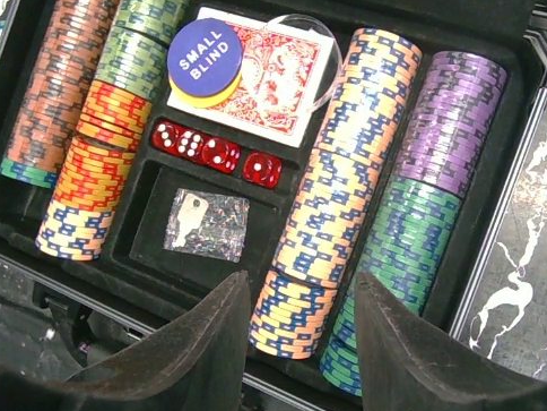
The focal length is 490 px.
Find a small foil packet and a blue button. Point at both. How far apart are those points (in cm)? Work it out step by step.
Small foil packet: pixel (207, 215), depth ≈ 31.0 cm
Blue button: pixel (207, 44), depth ≈ 29.0 cm
Difference in the image plane ≈ 10.1 cm
Depth difference = 31.0 - 29.0 = 2.0 cm
Straight-line distance = sqrt(difference in the image plane^2 + depth difference^2) = sqrt(10.1^2 + 2.0^2) = 10.3 cm
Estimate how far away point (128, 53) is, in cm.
28.9
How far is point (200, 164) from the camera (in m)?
0.30
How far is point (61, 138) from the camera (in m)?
0.31
